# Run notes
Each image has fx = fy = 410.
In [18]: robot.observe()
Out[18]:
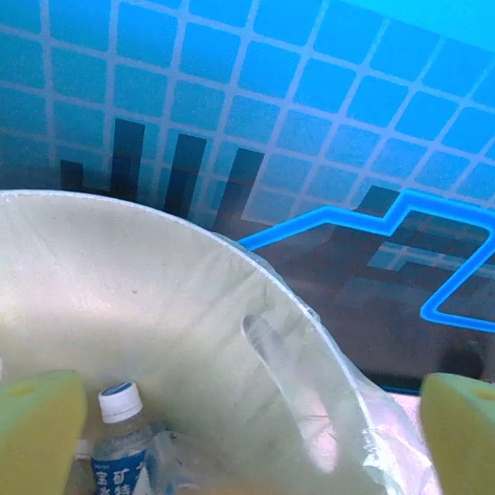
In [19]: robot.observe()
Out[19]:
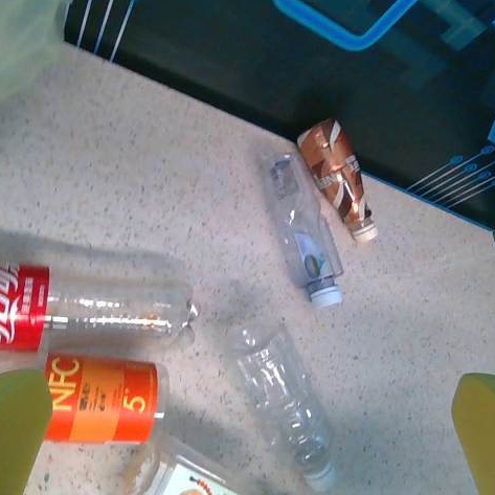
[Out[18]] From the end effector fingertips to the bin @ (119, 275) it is 7 in.
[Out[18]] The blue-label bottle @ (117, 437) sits 10 in from the gripper's fingertips.
